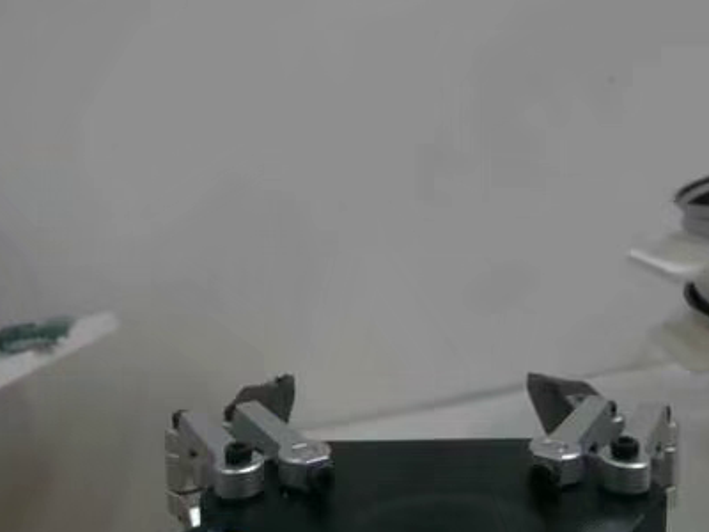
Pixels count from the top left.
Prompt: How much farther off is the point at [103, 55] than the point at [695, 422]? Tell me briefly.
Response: 177 millimetres, approximately.

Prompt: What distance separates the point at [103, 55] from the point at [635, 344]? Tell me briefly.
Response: About 703 millimetres apart.

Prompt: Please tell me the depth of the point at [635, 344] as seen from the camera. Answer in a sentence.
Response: It's roughly 659 millimetres from the lens.

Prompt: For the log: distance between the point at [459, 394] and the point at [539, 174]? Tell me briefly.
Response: 272 millimetres

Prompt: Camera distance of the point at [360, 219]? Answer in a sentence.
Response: The point at [360, 219] sits about 679 millimetres away.

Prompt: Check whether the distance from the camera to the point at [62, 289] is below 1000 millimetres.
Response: Yes.

